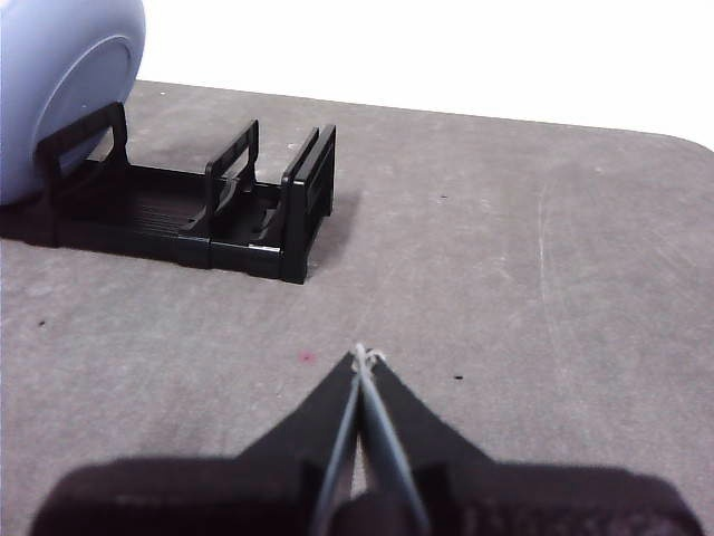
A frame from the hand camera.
Query: The blue plate seen at [61, 78] vs the point at [395, 223], which is nearer the lens?
Result: I'd say the blue plate seen at [61, 78].
Query: How much distance lies between the blue plate seen at [61, 78] and the point at [395, 223], point to point?
Result: roughly 261 mm
Query: Report the depth difference of the point at [696, 128] with respect to the point at [367, 518].
Result: The point at [696, 128] is farther by 631 mm.
Query: So how far is the point at [640, 334] from the point at [696, 128]?
Result: That's roughly 524 mm.
Query: How much is the distance from the point at [367, 518] to the point at [359, 46]?
Result: The distance is about 698 mm.
Query: Which is nearer in depth, the point at [621, 220] or the point at [597, 172]?
Result: That would be the point at [621, 220].
Query: Tell me the distance from the viewpoint to the point at [640, 334].
Result: I'd say 336 mm.
